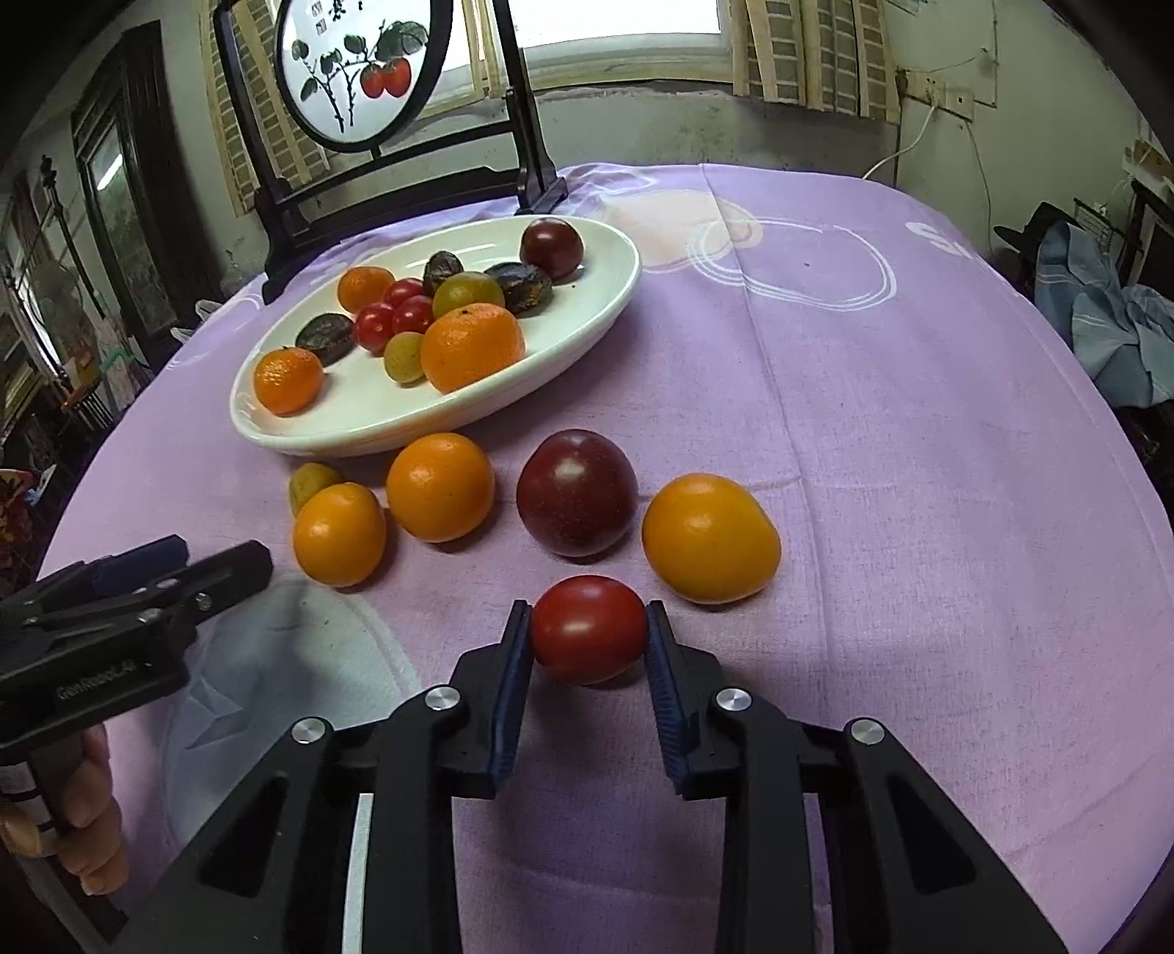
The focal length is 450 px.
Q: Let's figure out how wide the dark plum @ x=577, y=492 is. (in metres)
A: approximately 0.037 metres
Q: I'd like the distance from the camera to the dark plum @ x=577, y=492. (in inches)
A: approximately 5.0 inches
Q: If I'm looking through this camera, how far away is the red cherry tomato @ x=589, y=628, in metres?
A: approximately 0.107 metres
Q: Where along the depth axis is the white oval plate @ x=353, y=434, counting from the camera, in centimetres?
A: approximately 14.9 centimetres
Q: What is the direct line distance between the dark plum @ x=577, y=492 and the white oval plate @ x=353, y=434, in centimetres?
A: approximately 8.9 centimetres
